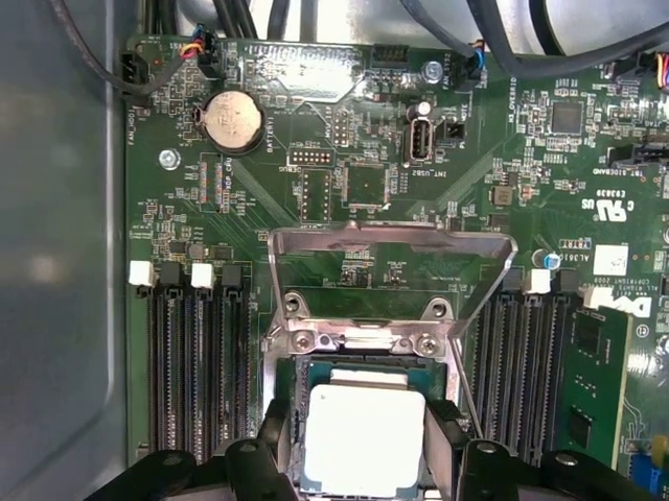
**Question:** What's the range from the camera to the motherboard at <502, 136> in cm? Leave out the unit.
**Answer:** 15.6

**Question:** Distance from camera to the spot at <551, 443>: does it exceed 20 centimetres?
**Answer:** No.

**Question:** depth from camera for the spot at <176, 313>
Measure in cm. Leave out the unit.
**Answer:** 15.6

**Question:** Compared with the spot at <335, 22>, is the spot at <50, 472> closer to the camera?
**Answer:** Yes.

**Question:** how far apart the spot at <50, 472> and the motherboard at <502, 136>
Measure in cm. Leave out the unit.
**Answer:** 18.7

